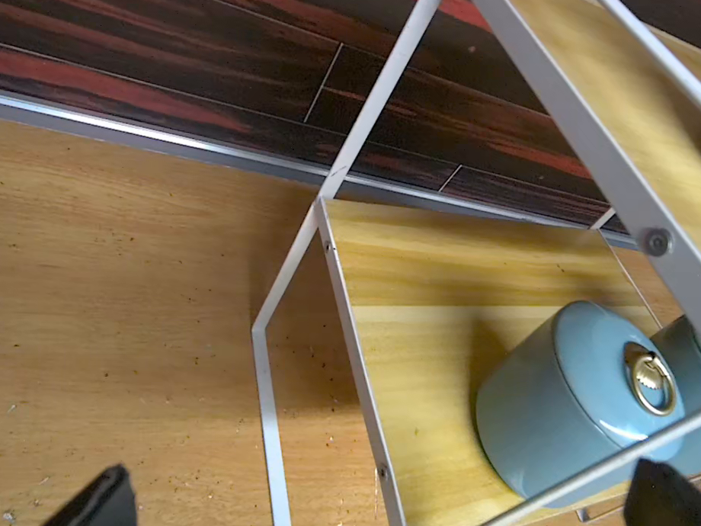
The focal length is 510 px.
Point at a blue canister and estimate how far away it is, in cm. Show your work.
Pixel: (579, 394)
Opposite edges: (481, 441), (650, 346)
Size in pixels = sqrt((650 - 481)**2 + (441 - 346)**2) = 194 px
Real size ~ 9.4 cm
Depth = focal length * real size / size in pixels = 510 * 9.4 / 194 = 24.7 cm
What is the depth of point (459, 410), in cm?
28.4
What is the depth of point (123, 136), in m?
0.521
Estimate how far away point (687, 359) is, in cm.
30.0
